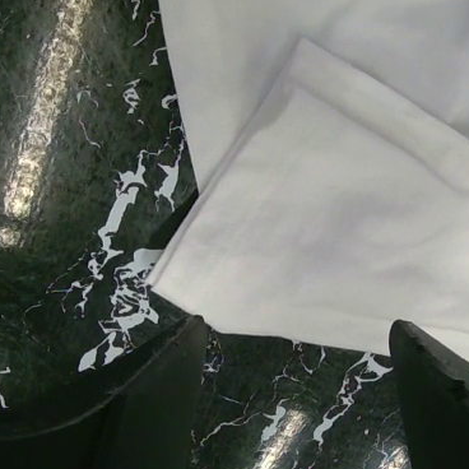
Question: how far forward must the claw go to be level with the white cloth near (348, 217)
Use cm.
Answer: The fingertips would come level with the white cloth near (348, 217) after a forward move of 8.6cm.

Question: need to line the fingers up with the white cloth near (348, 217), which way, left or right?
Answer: Relative to the gripper, the white cloth near (348, 217) is on the right.

